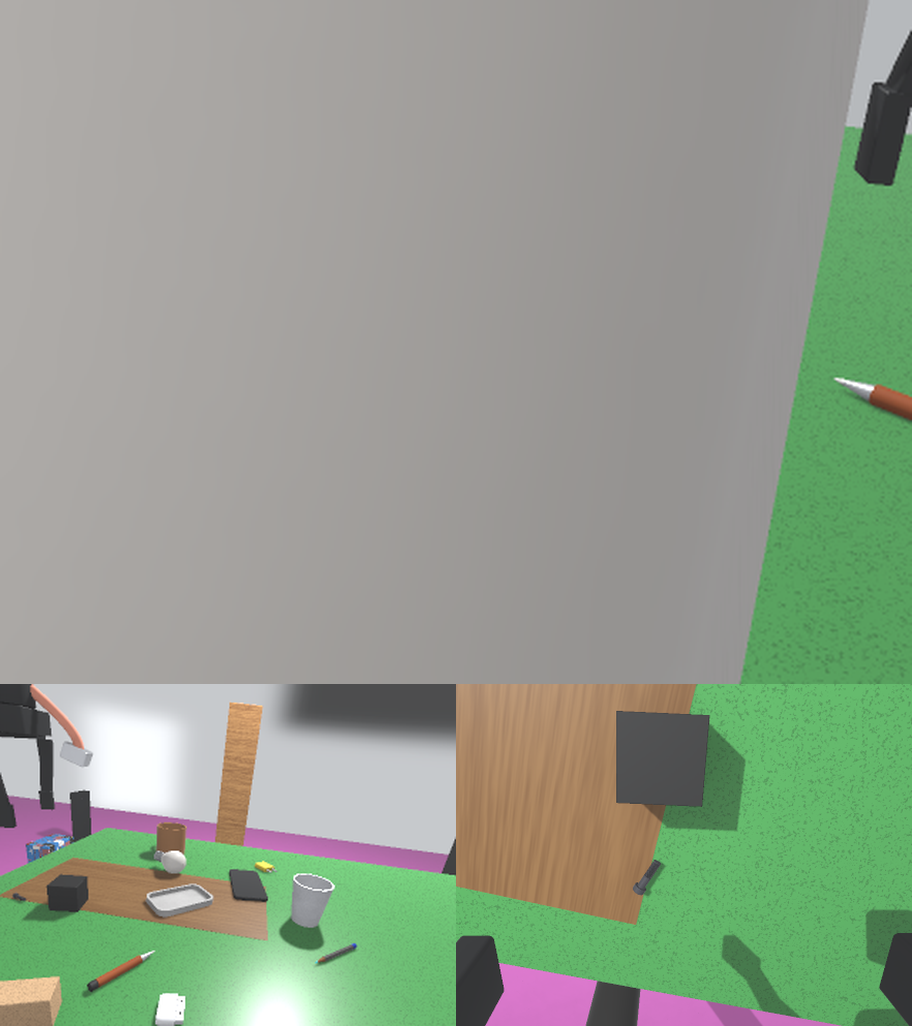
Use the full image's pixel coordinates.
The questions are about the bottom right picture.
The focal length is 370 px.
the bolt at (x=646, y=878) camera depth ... 26.1cm
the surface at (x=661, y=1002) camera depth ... 138.6cm
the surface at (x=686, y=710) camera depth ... 23.0cm
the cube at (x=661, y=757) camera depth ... 19.3cm
